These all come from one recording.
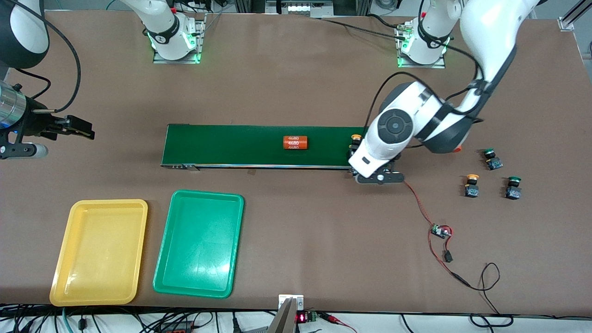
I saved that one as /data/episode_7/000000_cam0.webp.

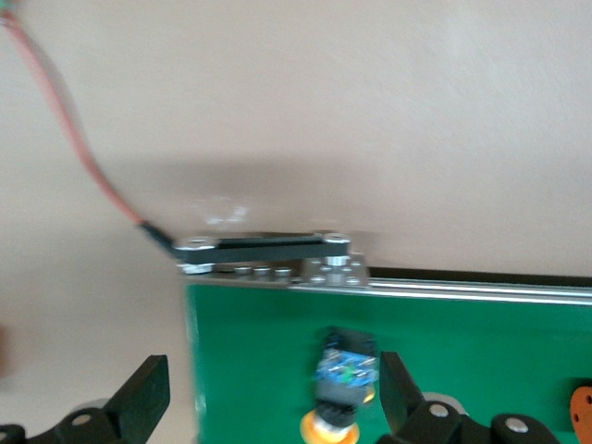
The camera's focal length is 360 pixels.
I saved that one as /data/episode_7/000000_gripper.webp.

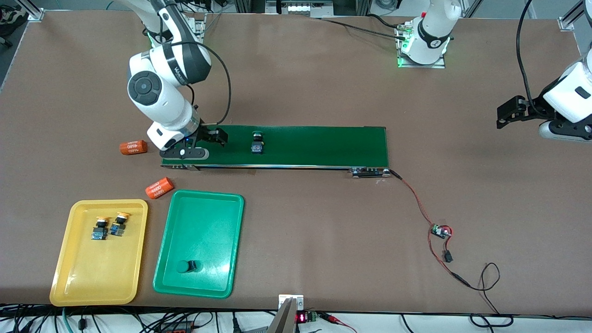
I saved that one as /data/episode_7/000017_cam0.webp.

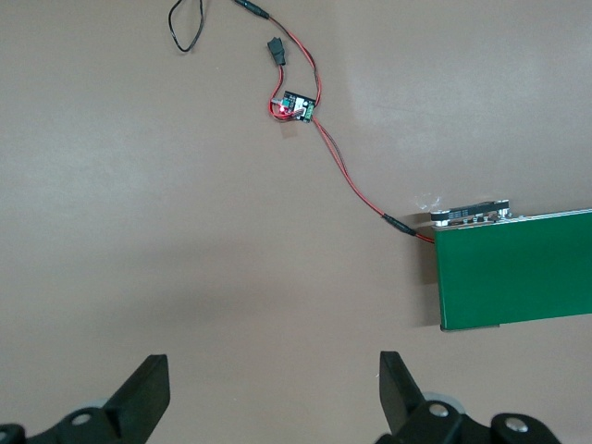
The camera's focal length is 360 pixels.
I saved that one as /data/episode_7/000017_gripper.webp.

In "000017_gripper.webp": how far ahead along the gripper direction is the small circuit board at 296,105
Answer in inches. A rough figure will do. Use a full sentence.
Moving straight along its axis, the tool tip reaches the level of the small circuit board at 296,105 after 16 inches.

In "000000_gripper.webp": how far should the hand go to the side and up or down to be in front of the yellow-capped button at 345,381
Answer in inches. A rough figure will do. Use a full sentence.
Getting the TCP in line with the yellow-capped button at 345,381 takes 2 inches to the right and 2 inches down.

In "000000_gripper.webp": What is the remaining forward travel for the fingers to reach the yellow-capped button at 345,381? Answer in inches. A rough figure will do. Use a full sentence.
Looking down the gripper's axis, the fingertips are behind the yellow-capped button at 345,381 by 3 inches.

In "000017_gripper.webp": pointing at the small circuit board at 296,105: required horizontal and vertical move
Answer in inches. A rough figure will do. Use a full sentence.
In the wrist camera view, aligning the jaws with the small circuit board at 296,105 takes a move of 0 inches to the right and 8 inches up.

